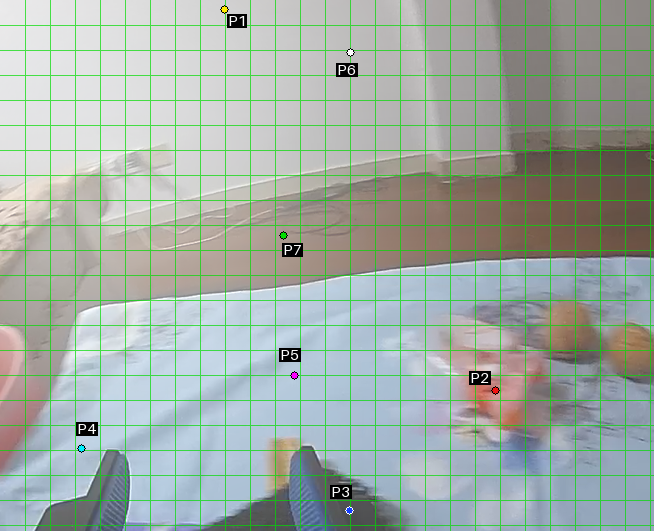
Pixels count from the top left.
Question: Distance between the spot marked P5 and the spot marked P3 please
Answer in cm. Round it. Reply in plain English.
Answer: I'd say 22 centimeters.

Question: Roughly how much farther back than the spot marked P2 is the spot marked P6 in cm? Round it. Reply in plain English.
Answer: Estimated 132 centimeters.

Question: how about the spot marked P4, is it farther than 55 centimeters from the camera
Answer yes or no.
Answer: no

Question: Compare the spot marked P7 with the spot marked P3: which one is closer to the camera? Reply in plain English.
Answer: The spot marked P3 is closer to the camera.

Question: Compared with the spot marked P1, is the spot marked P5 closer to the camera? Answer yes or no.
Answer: yes

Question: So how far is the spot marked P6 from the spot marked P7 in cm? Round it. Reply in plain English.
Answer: Roughly 70 centimeters.

